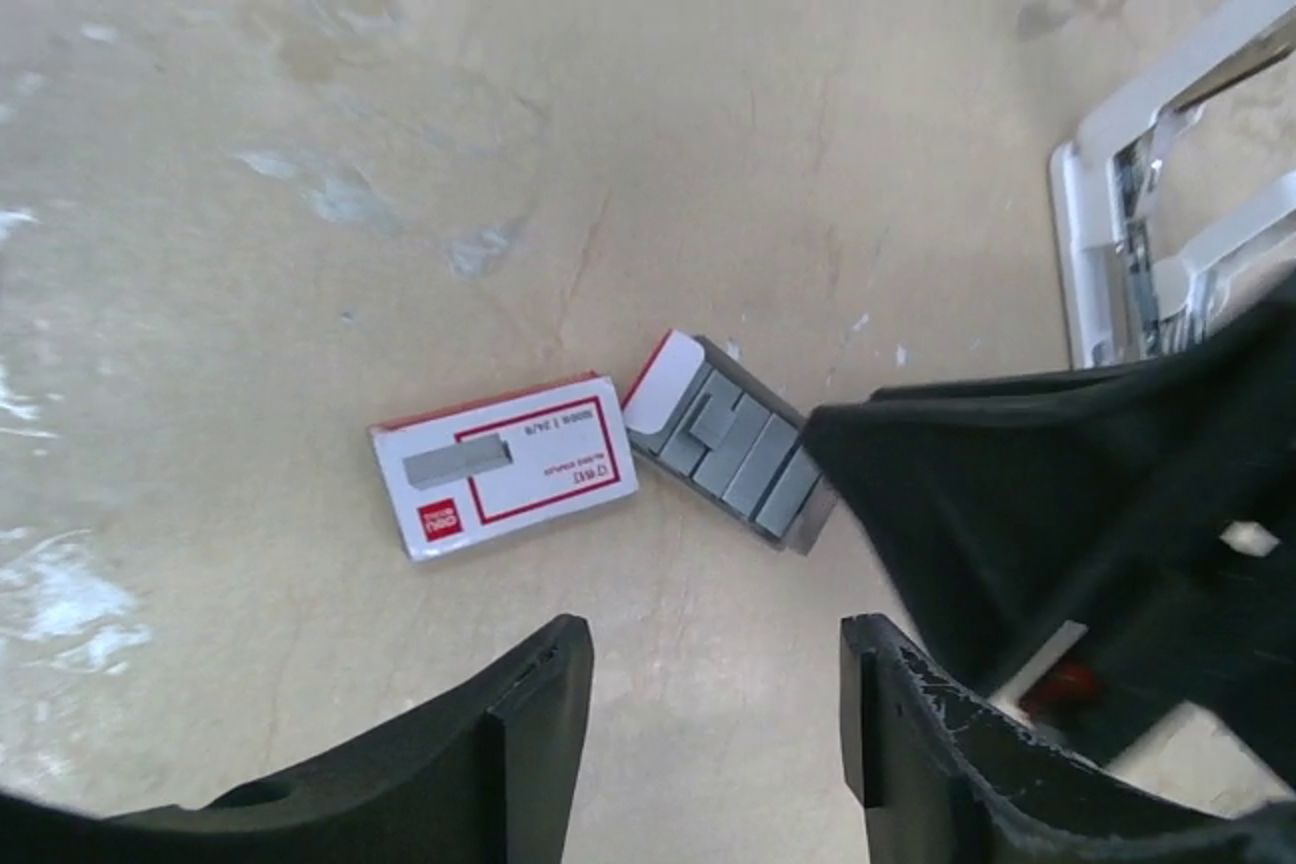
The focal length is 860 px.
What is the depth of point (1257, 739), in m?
0.143
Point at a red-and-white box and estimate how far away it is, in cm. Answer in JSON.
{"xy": [507, 461], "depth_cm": 24.2}
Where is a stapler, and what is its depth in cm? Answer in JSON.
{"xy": [1143, 301], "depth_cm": 35.2}
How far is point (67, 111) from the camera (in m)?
0.201
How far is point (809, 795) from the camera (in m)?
0.325
